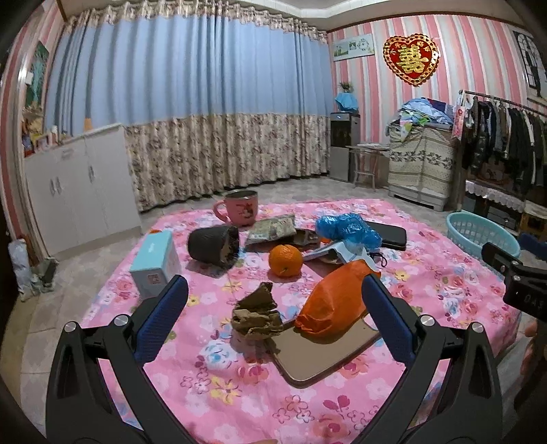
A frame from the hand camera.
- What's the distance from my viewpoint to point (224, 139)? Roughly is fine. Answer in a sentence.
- As far as I can tell, point (224, 139) is 2.3 m from the camera.
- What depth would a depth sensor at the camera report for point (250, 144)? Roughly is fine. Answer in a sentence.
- Point (250, 144) appears at a camera distance of 2.5 m.
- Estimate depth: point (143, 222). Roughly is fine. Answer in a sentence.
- The z-distance from the camera to point (143, 222) is 1.8 m.
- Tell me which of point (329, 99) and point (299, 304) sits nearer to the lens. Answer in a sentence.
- Of point (329, 99) and point (299, 304), the one in front from the camera's view is point (299, 304).
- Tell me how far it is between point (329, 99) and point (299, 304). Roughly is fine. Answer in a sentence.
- Between point (329, 99) and point (299, 304), the distance is 3.4 m.
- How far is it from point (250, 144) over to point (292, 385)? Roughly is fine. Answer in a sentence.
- The distance of point (250, 144) from point (292, 385) is about 2.6 m.
